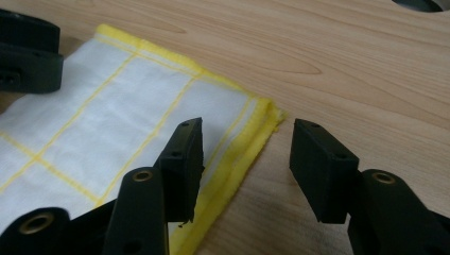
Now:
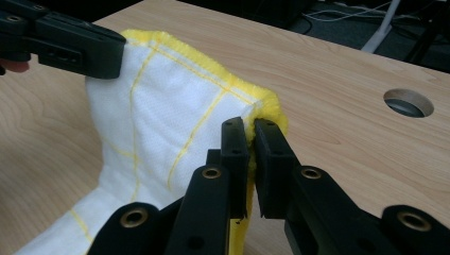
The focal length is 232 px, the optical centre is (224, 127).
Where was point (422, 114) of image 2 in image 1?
[440, 7]
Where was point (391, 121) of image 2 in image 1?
[398, 24]
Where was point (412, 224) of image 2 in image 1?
on the gripper
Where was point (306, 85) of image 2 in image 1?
out of view
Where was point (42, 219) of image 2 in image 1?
out of view
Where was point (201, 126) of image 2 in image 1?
moved
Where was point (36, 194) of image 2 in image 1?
out of view
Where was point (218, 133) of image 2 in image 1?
moved
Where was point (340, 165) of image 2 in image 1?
[323, 109]
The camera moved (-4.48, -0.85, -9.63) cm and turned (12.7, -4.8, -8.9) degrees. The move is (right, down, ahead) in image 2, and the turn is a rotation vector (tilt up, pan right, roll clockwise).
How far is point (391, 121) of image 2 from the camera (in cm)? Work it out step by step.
In image 1: (398, 24)
Lens distortion: small
Corrected for the turn = (398, 24) rotated by (-12.7, 4.8, 8.9) degrees = (429, 105)
Shift in x = 429 - 391 = 38 px
Pixels from centre = 429 - 224 = 205 px
Depth = (focal length × move right - pixels from centre × move ahead) / shift = (232 × (-4.48) - 205 × (-9.63)) / 38 = (-1039.36 - (-1974.15)) / 38 = 934.79 / 38 = 24.6 cm
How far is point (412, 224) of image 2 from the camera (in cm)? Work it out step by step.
In image 1: it moves with the camera, so can't triangulate
Depth ≈ 5.2 cm
